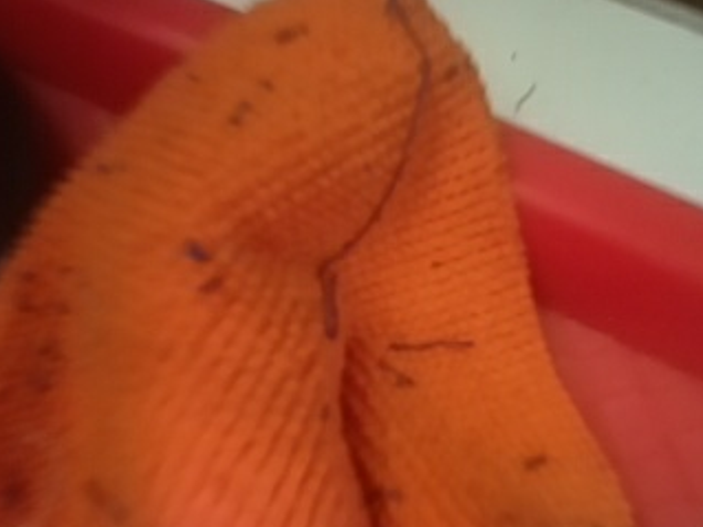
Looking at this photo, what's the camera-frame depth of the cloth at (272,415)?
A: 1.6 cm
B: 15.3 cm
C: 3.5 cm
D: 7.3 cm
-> D
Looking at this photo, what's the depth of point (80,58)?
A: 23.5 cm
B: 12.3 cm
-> B
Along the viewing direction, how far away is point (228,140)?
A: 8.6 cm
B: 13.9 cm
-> A
